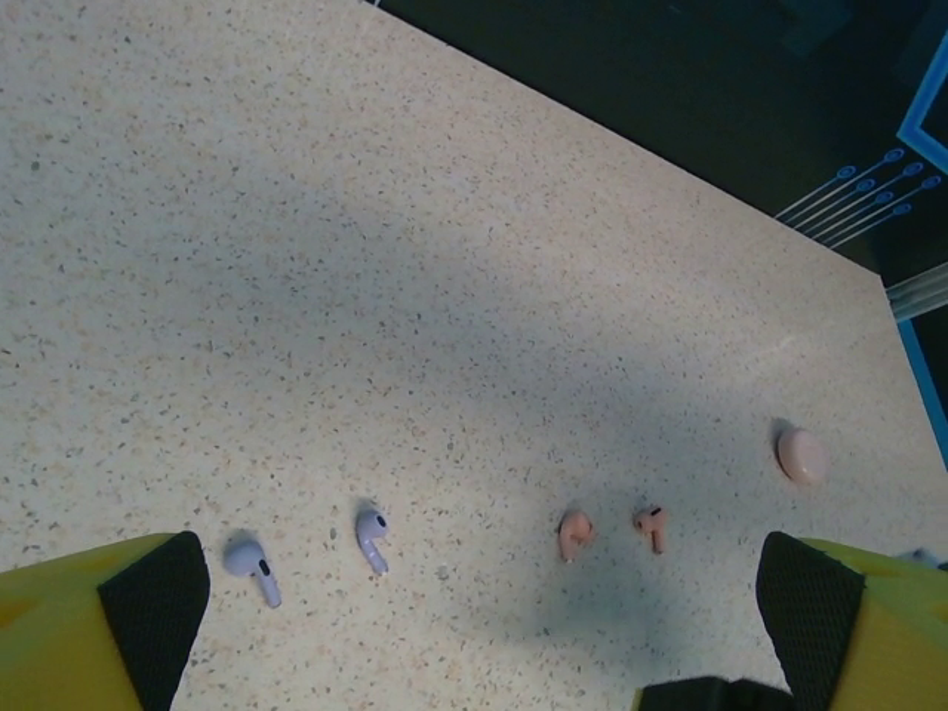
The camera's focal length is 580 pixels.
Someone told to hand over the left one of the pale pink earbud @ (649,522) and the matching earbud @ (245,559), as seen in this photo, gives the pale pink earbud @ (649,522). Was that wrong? Yes
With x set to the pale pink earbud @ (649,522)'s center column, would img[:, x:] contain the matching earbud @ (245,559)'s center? No
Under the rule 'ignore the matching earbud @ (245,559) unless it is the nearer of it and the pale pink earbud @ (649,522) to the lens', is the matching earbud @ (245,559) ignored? No
